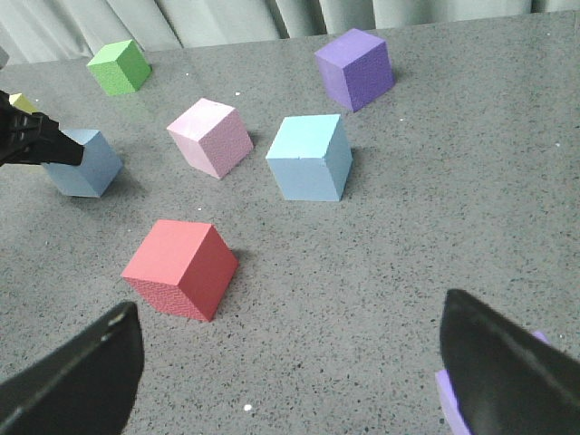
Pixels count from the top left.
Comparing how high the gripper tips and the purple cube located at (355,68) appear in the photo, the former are lower.
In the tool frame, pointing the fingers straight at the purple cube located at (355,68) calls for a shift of 2.7 inches right and 1.6 inches up.
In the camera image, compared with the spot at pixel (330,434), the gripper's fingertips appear higher.
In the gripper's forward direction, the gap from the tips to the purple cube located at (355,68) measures 16.2 inches.
